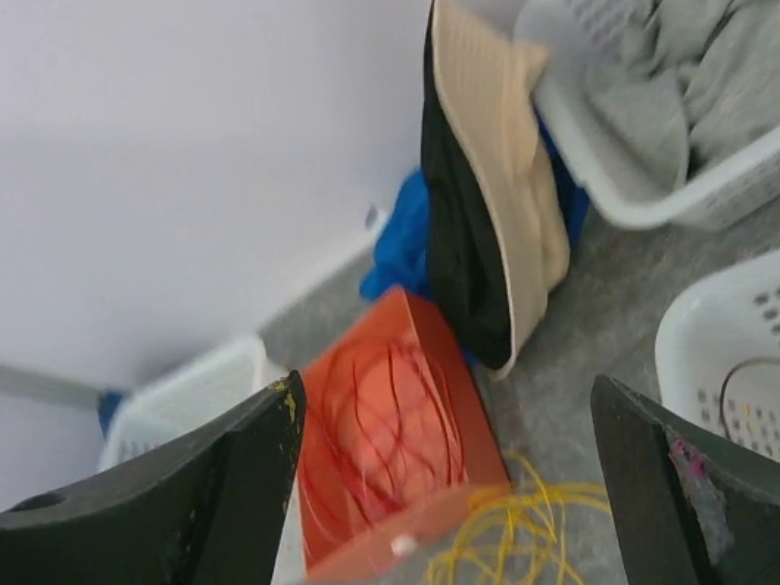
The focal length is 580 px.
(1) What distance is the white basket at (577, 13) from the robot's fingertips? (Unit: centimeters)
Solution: 43.4 centimeters.
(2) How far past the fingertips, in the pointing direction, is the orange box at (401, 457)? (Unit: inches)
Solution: 6.3 inches.
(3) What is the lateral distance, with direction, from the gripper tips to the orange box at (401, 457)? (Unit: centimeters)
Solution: 4.7 centimeters to the left.
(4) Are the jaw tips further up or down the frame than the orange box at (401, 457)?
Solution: Up.
